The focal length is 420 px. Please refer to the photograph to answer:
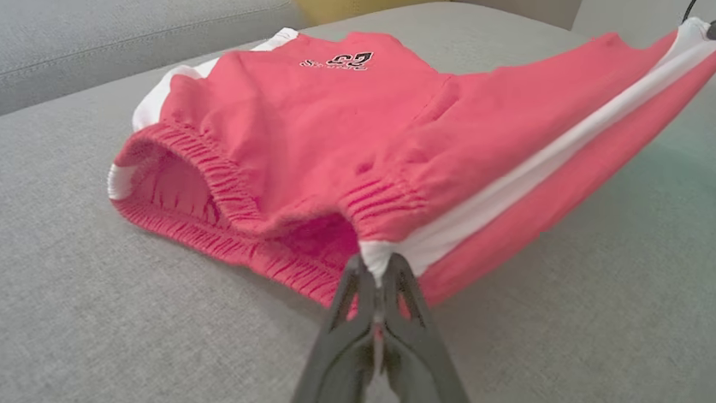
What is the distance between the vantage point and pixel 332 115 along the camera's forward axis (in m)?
0.259

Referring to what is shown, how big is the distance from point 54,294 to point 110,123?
0.487ft

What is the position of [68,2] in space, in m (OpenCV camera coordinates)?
(-0.364, -0.250, 0.543)

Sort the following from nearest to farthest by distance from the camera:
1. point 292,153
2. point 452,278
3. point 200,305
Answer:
point 452,278
point 200,305
point 292,153

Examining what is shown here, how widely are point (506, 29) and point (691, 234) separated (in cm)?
35.1

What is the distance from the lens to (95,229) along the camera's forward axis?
207mm

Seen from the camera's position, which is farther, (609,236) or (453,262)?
(609,236)

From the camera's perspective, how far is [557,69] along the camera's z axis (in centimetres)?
27.2

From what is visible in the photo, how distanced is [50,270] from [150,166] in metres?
0.063

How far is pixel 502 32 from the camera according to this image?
0.505 metres

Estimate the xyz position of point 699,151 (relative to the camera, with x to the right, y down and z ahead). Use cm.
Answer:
(29.3, -4.3, 34.2)

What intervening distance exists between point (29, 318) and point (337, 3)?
27.28 inches

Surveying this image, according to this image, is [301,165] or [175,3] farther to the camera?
[175,3]

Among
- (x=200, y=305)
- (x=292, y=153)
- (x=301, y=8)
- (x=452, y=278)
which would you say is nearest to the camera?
(x=452, y=278)

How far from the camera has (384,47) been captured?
367 mm

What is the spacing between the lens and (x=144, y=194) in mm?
210

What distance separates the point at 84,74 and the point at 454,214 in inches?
21.17

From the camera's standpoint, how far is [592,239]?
237 millimetres

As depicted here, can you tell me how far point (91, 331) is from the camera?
0.165m

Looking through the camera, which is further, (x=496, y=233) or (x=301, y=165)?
(x=301, y=165)

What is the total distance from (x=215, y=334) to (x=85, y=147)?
16.8cm

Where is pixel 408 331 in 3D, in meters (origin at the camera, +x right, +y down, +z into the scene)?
(0.010, 0.025, 0.078)

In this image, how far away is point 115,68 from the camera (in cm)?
52.6
